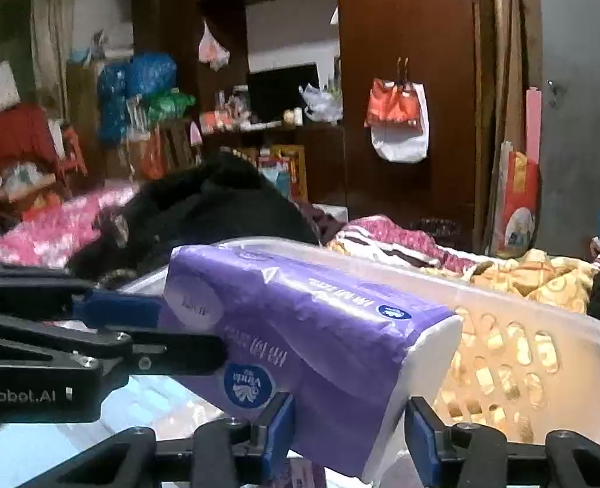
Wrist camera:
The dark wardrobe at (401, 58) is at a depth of 2.18 m.
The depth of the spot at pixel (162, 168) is 2.95 m.
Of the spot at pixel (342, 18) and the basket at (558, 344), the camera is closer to the basket at (558, 344).
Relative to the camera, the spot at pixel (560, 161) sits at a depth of 2.14 m.
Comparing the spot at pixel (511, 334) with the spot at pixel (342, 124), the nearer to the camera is the spot at pixel (511, 334).
